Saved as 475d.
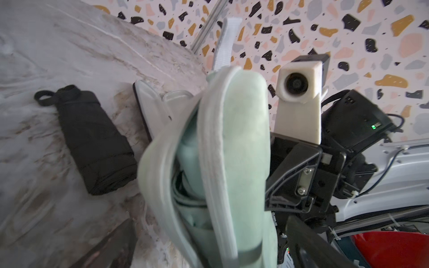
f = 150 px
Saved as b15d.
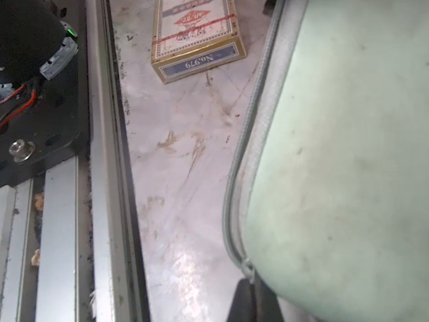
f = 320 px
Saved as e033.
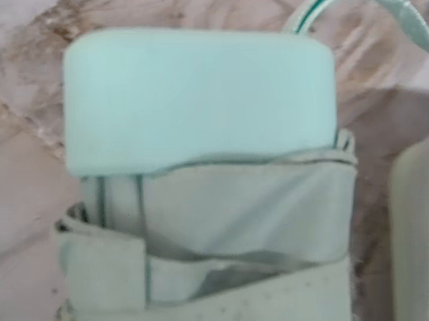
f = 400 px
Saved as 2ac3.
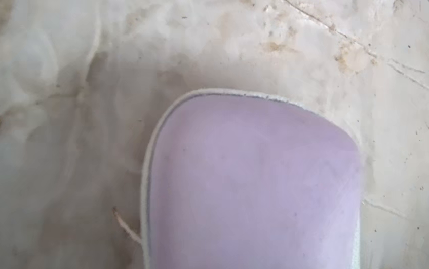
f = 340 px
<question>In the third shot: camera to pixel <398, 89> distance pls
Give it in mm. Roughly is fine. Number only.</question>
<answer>165</answer>
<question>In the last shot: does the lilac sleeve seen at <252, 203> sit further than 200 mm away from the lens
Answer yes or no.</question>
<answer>No.</answer>
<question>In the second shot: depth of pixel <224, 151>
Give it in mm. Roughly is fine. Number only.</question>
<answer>175</answer>
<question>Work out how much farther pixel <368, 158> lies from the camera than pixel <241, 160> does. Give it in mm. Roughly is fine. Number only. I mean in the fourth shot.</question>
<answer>76</answer>
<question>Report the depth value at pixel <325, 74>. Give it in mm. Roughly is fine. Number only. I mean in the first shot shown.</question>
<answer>138</answer>
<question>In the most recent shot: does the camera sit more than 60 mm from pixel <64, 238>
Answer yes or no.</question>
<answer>Yes.</answer>
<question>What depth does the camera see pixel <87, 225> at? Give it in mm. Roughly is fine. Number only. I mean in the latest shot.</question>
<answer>109</answer>
